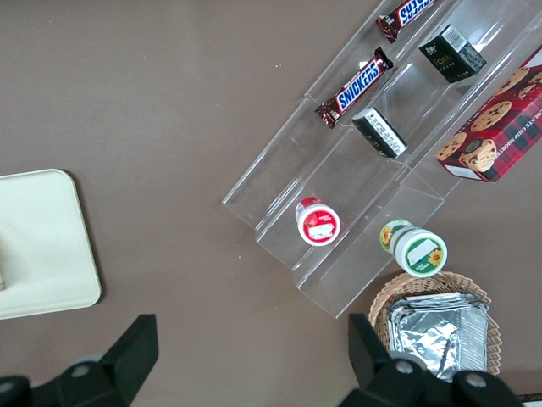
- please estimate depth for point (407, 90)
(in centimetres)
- It's roughly 57.4 cm from the lens.
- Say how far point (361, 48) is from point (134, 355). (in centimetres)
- Roughly 57.4 cm in a straight line.
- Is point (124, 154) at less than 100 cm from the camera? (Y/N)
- Y
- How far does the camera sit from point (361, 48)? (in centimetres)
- It's about 56.4 cm away.
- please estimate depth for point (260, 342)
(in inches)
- Estimated at 26.0 in.
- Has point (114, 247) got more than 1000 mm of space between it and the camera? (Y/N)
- N
